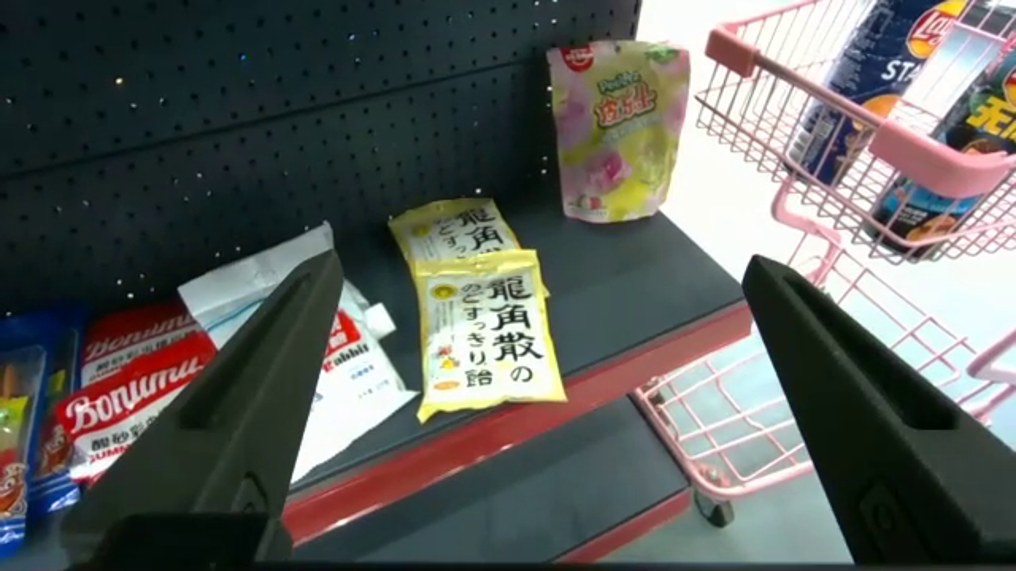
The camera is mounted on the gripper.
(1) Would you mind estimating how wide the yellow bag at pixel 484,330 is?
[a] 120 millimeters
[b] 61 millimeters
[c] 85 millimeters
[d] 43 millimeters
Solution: [a]
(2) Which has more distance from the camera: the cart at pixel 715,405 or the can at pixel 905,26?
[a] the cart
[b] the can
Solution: [a]
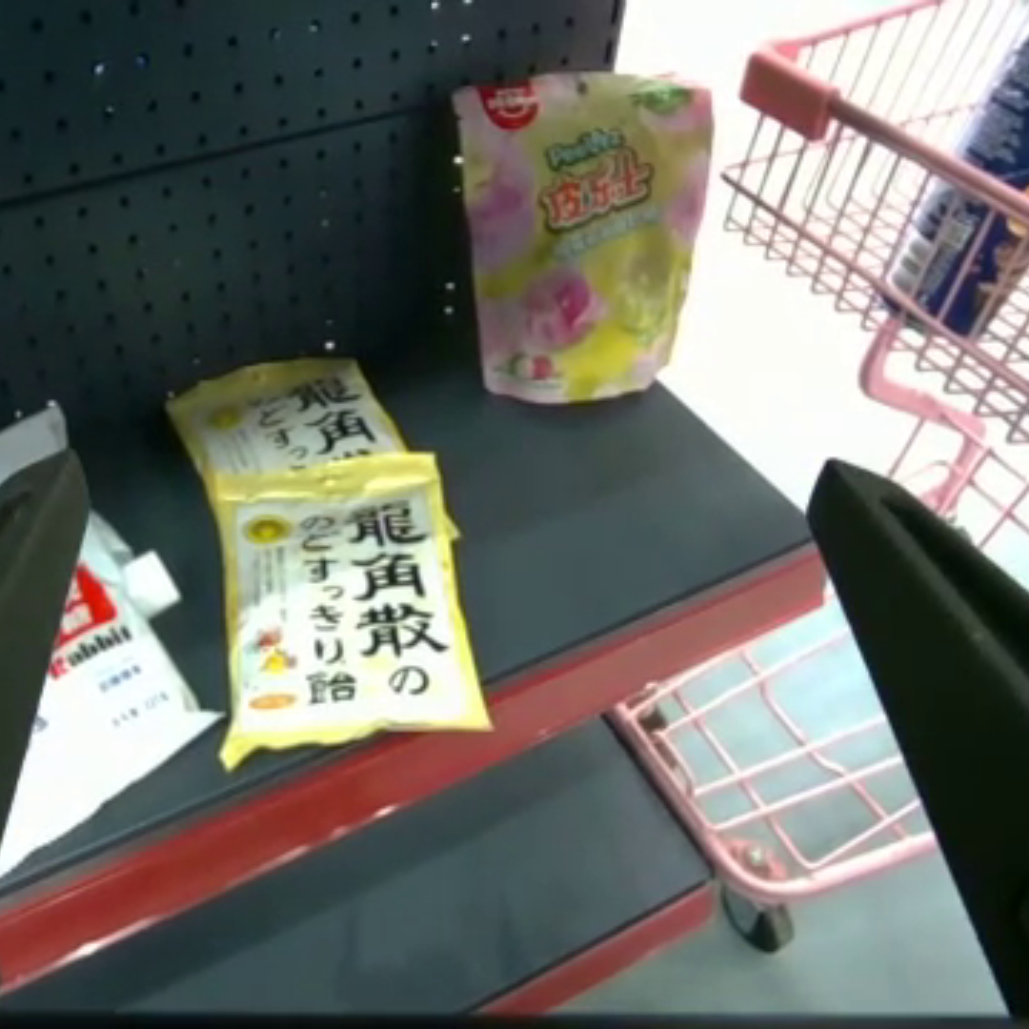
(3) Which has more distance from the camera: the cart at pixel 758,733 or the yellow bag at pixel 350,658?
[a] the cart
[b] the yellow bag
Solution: [a]
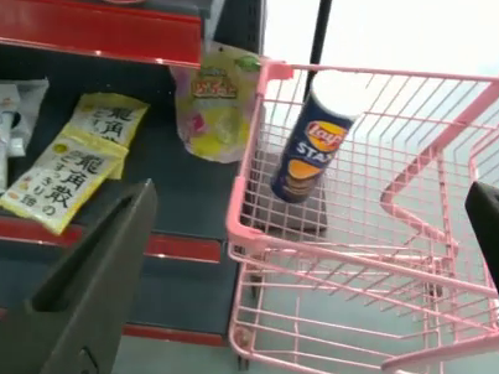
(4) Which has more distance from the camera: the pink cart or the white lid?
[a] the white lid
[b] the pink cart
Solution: [b]
